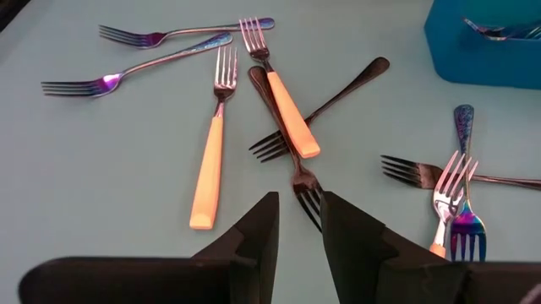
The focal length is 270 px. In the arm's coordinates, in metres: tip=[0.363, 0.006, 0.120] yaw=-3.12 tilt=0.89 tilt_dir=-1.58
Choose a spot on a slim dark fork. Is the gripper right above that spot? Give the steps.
Slim dark fork: at (273, 149)
Where the gripper would land: (279, 259)
Offset right in the image ≈ -0.005 m
Offset up in the image ≈ 0.100 m
Image right, in the arm's axes = (cos(yaw), sin(yaw)) = (cos(-3.12), sin(-3.12)) = (-1.000, -0.022)
Image up, in the arm's axes = (-sin(yaw), cos(yaw)) = (0.022, -1.000)
Move = offset right × image right + offset up × image up = -0.005 × (-1.000, -0.022) + 0.100 × (0.022, -1.000) = (0.007, -0.100) m
Target = tip + move = (0.363, 0.006) + (0.007, -0.100) = (0.370, -0.094) m
Distance to move = √(0.007² + (-0.100)²) = 0.100 m
Lined up (within 0.02 m)? 0.100 ≥ 0.02, so no
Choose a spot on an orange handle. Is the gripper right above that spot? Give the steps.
Orange handle: at (307, 147)
Where the gripper would land: (279, 259)
Offset right in the image ≈ 0.025 m
Offset up in the image ≈ 0.092 m
Image right, in the arm's axes = (cos(yaw), sin(yaw)) = (cos(-3.12), sin(-3.12)) = (-1.000, -0.022)
Image up, in the arm's axes = (-sin(yaw), cos(yaw)) = (0.022, -1.000)
Move = offset right × image right + offset up × image up = 0.025 × (-1.000, -0.022) + 0.092 × (0.022, -1.000) = (-0.023, -0.093) m
Target = tip + move = (0.363, 0.006) + (-0.023, -0.093) = (0.340, -0.087) m
Distance to move = √((-0.023)² + (-0.093)²) = 0.096 m
Lined up (within 0.02 m)? 0.096 ≥ 0.02, so no
